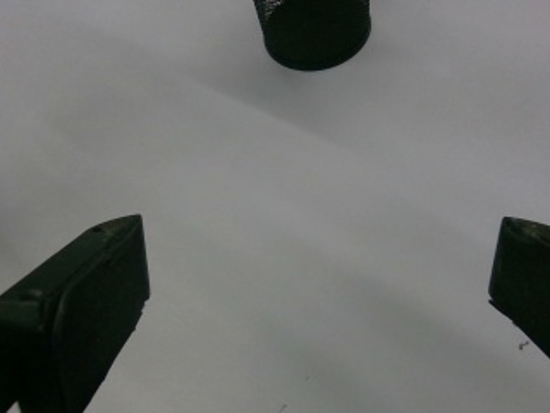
From the camera's point of view, which is nearer: point <523, 193> or point <50, 338>? Point <50, 338> is nearer.
I'd like the distance from the camera to point <423, 360>. Roughly is fine. Its depth is about 19 centimetres.
Depth estimate for point <485, 334>, please. Roughly is fine. It's 18 centimetres away.
depth of point <155, 26>
Roughly is fine. I'd say 33 centimetres.
In this picture, how far from the camera is point <413, 388>? Roughly is fine. Point <413, 388> sits about 18 centimetres away.
please estimate depth for point <488, 188>
Roughly is fine. I'd estimate 21 centimetres.
Could you tell me how far apart point <488, 188> and point <155, 26> really are? Roughly is fine. Best guess: 30 centimetres.
